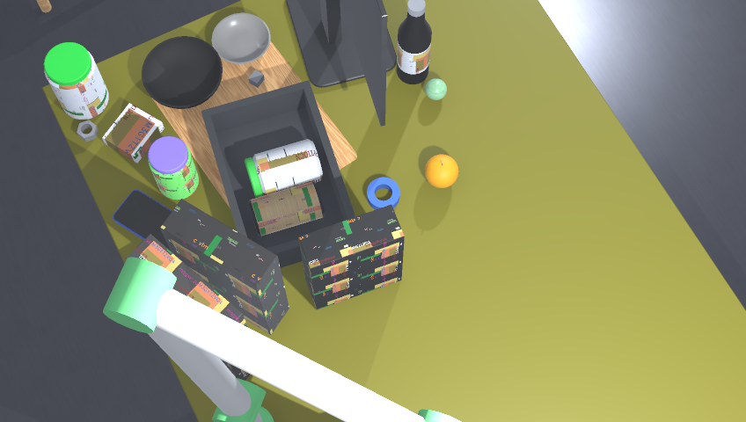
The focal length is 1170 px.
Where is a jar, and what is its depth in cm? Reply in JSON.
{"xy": [76, 80], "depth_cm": 202.5}
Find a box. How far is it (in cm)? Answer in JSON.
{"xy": [353, 257], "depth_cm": 183.8}
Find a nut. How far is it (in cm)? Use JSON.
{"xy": [85, 126], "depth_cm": 213.9}
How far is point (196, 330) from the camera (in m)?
1.323
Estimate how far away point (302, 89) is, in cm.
209.3
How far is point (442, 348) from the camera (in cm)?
199.1
